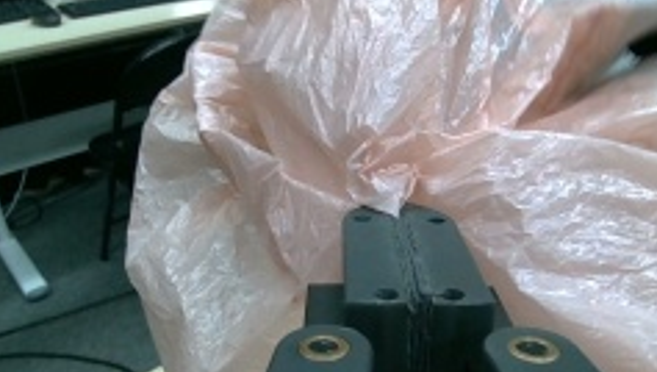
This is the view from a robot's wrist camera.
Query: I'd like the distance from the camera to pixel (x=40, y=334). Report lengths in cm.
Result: 164 cm.
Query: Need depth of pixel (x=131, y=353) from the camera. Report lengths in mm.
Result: 1573 mm.
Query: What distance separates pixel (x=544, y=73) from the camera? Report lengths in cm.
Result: 16 cm.
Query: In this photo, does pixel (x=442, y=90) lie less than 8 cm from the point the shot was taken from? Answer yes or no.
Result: No.
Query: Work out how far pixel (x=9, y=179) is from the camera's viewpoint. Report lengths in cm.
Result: 212 cm.
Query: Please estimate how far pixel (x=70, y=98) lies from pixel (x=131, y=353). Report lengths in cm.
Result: 99 cm.
